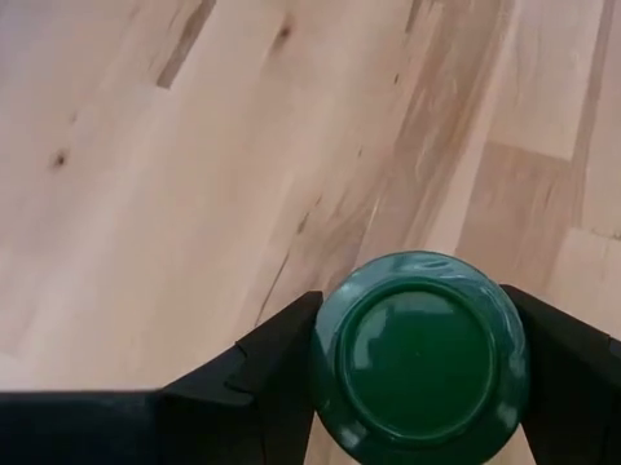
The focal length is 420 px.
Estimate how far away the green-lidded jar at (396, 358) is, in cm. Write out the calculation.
Physical size ~ 4.1 cm
Edges: (312, 358), (527, 358)
Apparent size = 527 - 312 = 215 px
Depth = focal length * physical size / apparent size = 420 * 4.1 / 215 = 8.0 cm
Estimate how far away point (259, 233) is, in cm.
20.1
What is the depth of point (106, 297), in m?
0.197
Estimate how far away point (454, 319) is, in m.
0.078
